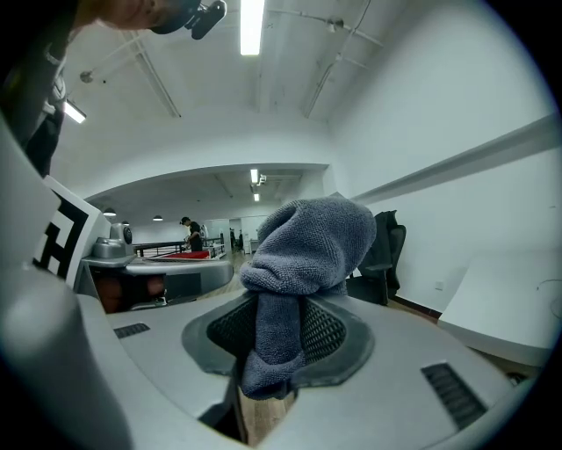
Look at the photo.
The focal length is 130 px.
1. Which is at a greater distance from the camera, point (356, 188) or the cloth seen at (305, 251)?
point (356, 188)
2. does the camera sit more than 0.59 feet from point (308, 216)
(Y/N)
N
3. Is point (301, 110) nearer the camera than point (370, 284) is? (Y/N)
N
4. What's the distance from my viewpoint to point (220, 152)? Round it.
roughly 6 feet
5. Please give distance of point (220, 152) from the cloth seen at (305, 251). Round it.
roughly 8 feet
6. How far away from the viewer does point (185, 156) sit? Round it.
roughly 6 feet
